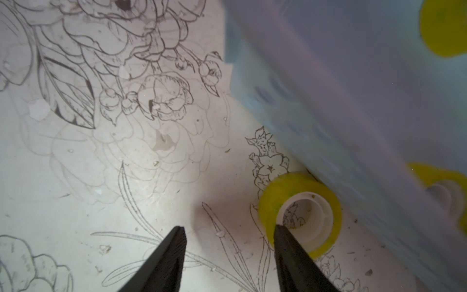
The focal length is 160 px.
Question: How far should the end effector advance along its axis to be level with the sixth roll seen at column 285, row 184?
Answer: I'd say 2.2 cm.

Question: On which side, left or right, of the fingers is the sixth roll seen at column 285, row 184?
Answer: From what I can see, right.

